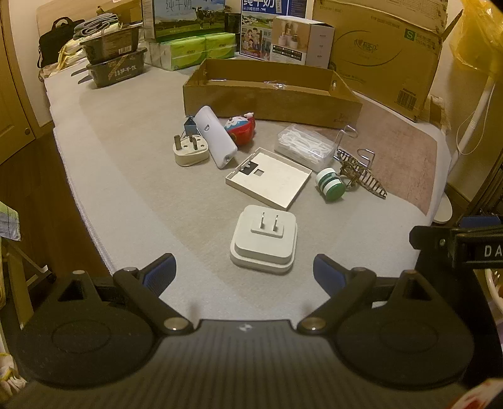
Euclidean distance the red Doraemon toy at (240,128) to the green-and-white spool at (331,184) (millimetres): 153
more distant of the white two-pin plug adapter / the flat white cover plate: flat white cover plate
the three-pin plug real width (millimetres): 52
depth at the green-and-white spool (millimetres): 281
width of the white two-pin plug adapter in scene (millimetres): 61
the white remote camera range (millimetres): 338
